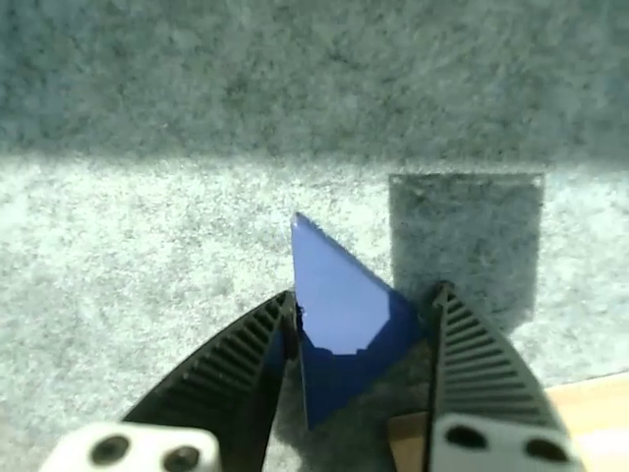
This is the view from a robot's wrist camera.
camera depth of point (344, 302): 11cm
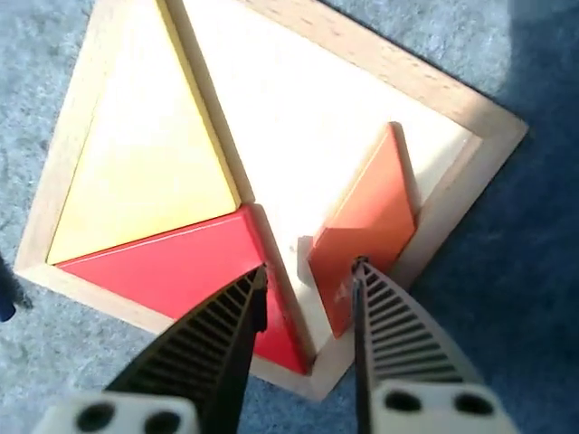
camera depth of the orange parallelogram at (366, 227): 13cm
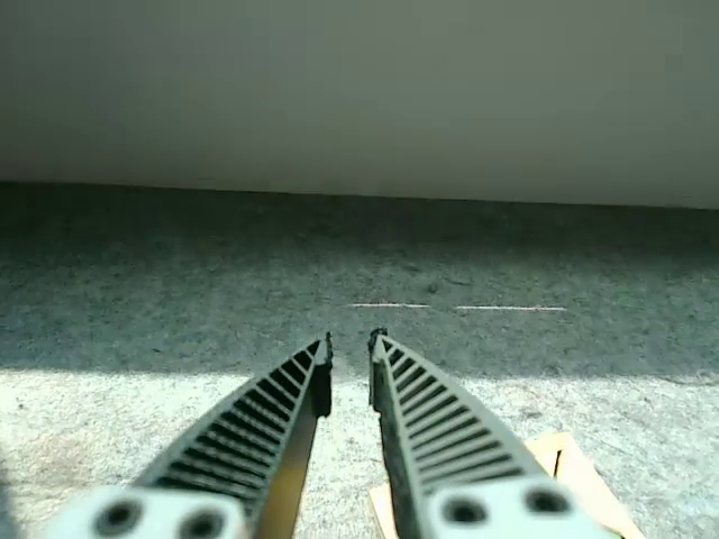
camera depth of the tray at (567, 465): 27cm
